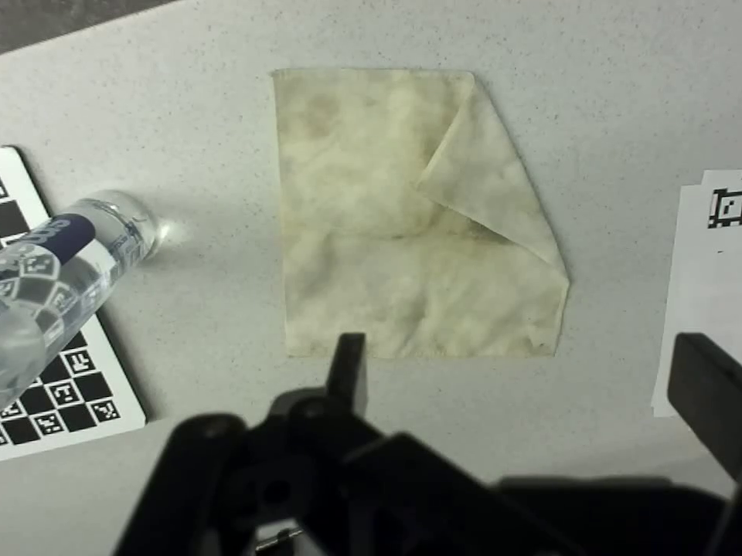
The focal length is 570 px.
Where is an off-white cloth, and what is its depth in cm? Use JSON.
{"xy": [425, 267], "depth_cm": 55.6}
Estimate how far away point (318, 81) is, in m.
0.478
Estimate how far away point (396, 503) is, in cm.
8.5
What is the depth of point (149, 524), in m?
0.085
